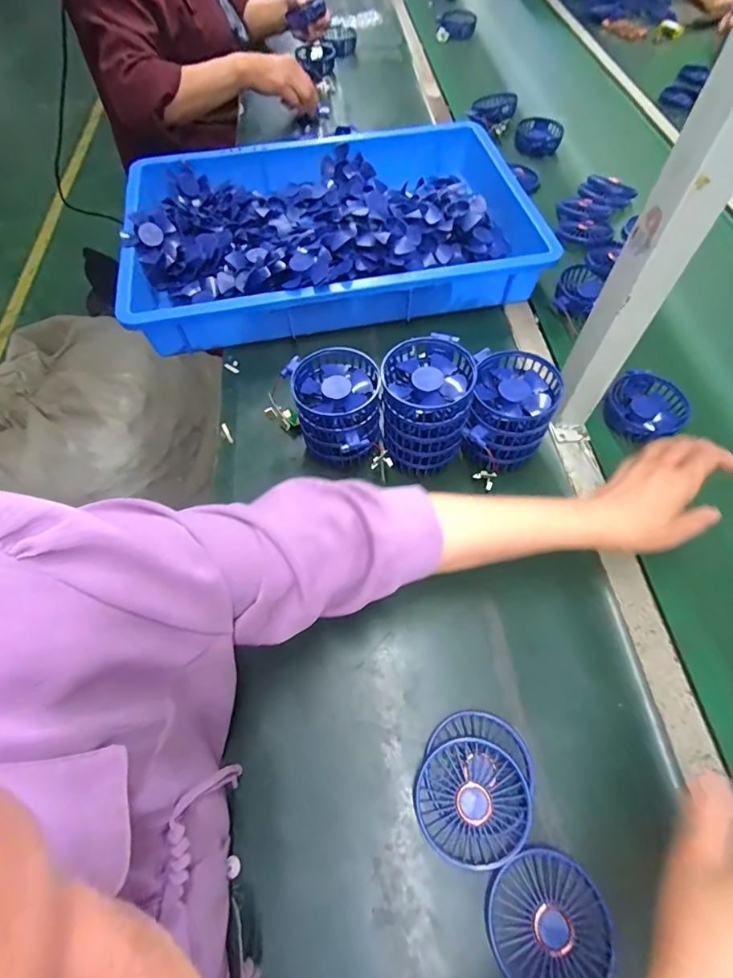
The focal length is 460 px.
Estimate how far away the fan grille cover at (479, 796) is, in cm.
36.5
